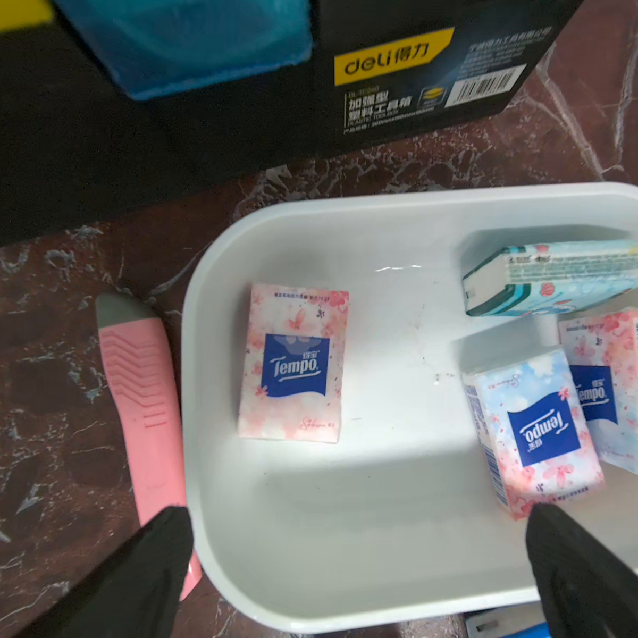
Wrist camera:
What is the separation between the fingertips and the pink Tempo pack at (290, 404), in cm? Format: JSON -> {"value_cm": 9.2}
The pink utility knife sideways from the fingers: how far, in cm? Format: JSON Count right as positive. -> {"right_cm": -12.2}
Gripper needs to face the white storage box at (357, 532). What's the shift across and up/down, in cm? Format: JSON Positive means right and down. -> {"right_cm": 0.0, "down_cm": 9.3}
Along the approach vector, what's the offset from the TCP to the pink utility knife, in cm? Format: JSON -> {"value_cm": 10.7}
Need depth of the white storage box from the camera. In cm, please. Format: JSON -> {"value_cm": 18.9}
